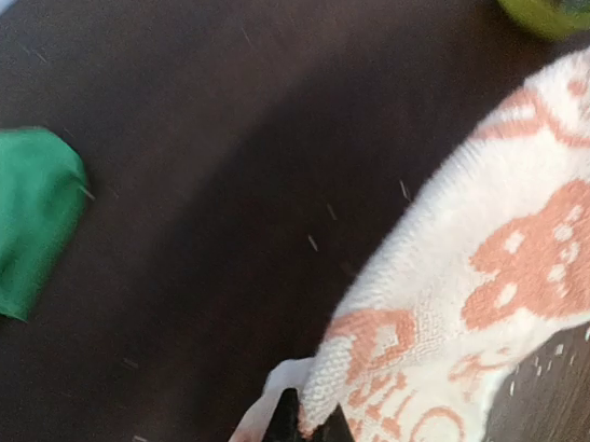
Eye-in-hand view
<question>Relative to the gripper, is the green towel near column 18, row 182 on the left? (yes/no)</question>
<answer>Yes.</answer>
<question>How far is the green towel near column 18, row 182 displaced vertically from the end effector's aim, in the end effector frame? No need to be exact.</question>
<answer>Up by 3 centimetres.</answer>
<question>Along the line the hand is pointing, how far ahead of the fingertips does the green towel near column 18, row 182 lie? No need to be exact.</question>
<answer>12 centimetres.</answer>
